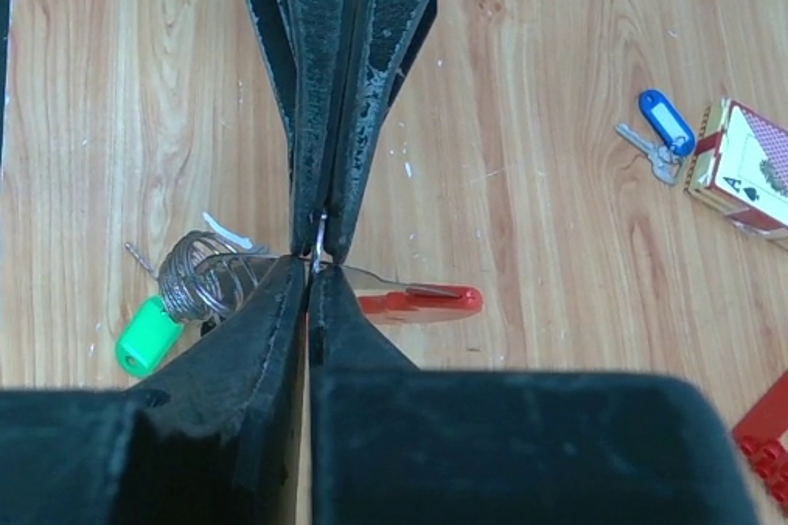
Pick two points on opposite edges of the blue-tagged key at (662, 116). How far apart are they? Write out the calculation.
Physical span ≈ 4.8 cm
Edge pixels: (644, 92), (690, 153)
Span in pixels = √((690 - 644)² + (153 - 92)²) = 76 px
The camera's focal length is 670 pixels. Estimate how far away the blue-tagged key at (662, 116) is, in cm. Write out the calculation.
Depth = focal length · physical span / span in pixels = 670 · 4.8 / 76 = 42.3 cm
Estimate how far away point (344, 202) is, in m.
0.133
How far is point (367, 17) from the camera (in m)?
0.122
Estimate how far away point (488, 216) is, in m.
0.384
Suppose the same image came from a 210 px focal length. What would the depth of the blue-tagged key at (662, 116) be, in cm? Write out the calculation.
Depth = focal length · physical span / span in pixels = 210 · 4.8 / 76 = 13.3 cm
